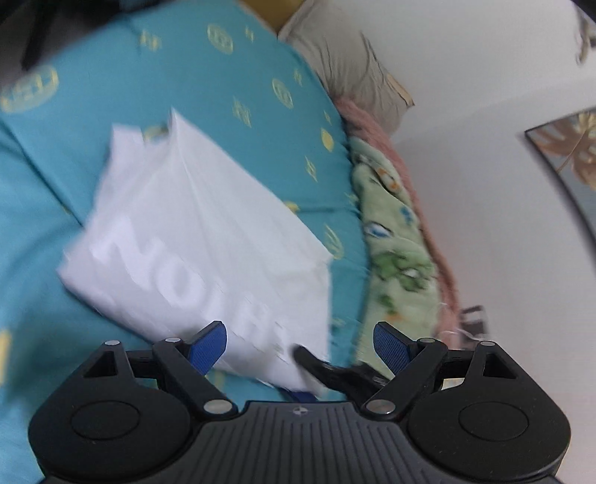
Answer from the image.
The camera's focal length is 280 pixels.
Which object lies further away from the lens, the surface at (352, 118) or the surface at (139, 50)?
The surface at (352, 118) is more distant.
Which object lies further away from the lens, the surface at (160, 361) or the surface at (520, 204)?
The surface at (520, 204) is more distant.
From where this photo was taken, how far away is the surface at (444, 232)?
I'd say 979 mm.
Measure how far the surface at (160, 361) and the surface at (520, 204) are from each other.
1162 mm
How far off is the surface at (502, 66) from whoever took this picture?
It's 833 mm away.
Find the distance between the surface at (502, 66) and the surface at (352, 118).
930 mm or so.
